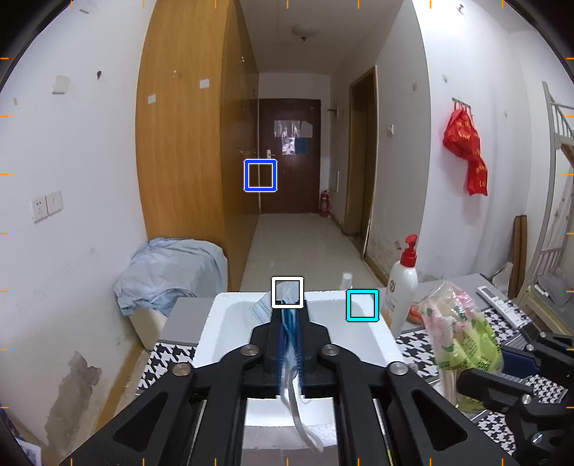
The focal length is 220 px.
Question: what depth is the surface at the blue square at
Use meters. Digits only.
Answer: 3.606

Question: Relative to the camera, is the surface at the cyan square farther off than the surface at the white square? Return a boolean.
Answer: True

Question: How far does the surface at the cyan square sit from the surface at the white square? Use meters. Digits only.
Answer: 0.147

